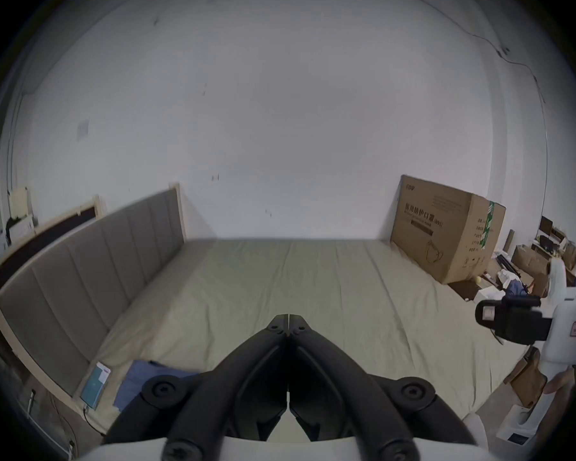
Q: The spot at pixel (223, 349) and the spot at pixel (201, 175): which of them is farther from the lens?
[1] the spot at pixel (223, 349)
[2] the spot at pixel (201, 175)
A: [2] the spot at pixel (201, 175)
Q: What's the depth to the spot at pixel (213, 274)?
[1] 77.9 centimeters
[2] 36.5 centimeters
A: [1] 77.9 centimeters
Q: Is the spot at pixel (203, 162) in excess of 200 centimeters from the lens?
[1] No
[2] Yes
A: [1] No
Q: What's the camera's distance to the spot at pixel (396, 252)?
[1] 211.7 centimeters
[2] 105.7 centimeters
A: [2] 105.7 centimeters
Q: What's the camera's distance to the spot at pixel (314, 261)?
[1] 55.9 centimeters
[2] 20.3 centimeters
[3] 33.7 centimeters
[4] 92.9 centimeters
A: [4] 92.9 centimeters
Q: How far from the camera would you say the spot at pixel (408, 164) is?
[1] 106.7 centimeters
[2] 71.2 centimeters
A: [1] 106.7 centimeters
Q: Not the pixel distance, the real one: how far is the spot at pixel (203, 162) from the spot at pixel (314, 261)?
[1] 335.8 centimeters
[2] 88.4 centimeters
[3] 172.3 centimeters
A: [2] 88.4 centimeters
